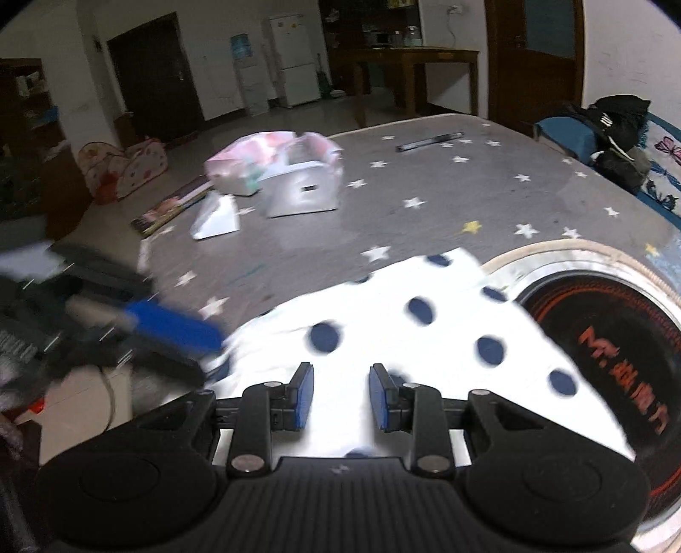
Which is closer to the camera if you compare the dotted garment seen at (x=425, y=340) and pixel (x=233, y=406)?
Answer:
Pixel (x=233, y=406)
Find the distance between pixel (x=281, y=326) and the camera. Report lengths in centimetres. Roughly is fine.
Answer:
17cm
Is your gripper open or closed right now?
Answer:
It is open.
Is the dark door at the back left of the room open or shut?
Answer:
The dark door at the back left is shut.
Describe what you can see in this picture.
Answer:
A black gripper with blue finger pads points at a white cloth with dark spots on a grey, star-patterned table, with a pen, a tissue packet and a round black cooktop nearby and a room with a fridge and doors behind.
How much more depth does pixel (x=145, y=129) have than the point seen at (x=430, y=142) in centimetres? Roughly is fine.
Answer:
323cm
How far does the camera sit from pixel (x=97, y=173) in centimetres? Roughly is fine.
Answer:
271cm
